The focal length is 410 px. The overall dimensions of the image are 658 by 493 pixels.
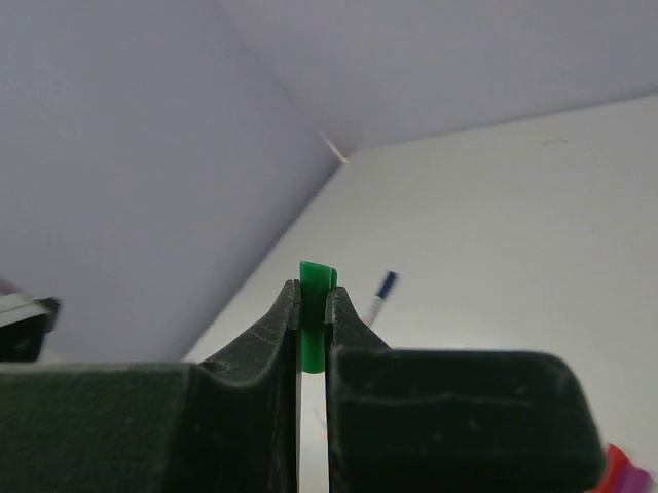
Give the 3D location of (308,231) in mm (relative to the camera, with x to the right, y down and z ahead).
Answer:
(-56, -24, 817)

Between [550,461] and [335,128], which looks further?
[335,128]

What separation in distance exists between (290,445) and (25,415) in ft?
0.26

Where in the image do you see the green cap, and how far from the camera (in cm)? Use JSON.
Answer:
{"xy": [317, 277], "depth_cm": 14.6}

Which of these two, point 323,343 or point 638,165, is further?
point 638,165

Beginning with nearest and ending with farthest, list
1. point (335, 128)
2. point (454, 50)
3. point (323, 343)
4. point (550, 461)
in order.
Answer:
point (550, 461) < point (323, 343) < point (454, 50) < point (335, 128)

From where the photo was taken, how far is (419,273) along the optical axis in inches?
20.94

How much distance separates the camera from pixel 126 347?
75.3 centimetres

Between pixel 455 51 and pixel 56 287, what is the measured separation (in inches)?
29.76

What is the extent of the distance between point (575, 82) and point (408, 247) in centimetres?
31.6

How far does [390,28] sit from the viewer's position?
64.1 cm

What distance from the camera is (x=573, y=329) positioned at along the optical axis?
1.171ft

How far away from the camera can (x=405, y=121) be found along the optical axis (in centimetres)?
79.1

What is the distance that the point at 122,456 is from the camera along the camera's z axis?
0.03 metres

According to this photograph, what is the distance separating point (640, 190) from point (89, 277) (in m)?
0.82

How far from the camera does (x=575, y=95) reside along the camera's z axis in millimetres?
555

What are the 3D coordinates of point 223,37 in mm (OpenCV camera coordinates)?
(-233, -424, 824)

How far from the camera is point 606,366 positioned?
321mm
